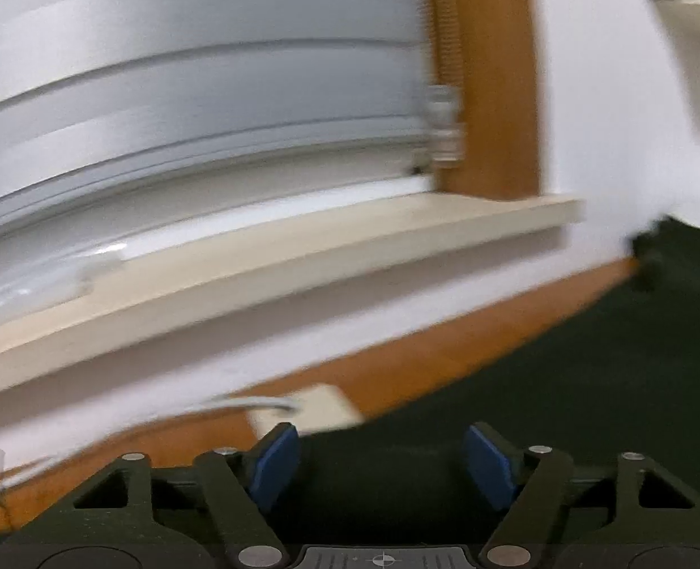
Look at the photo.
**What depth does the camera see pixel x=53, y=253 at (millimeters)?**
roughly 306 millimeters

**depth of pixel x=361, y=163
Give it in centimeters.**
roughly 43.8 centimeters

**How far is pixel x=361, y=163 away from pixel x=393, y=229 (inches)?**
roughly 5.2 inches

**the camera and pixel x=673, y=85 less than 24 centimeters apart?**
no

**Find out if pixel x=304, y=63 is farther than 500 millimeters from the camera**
no

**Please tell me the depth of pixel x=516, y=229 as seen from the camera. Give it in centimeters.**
roughly 39.1 centimeters

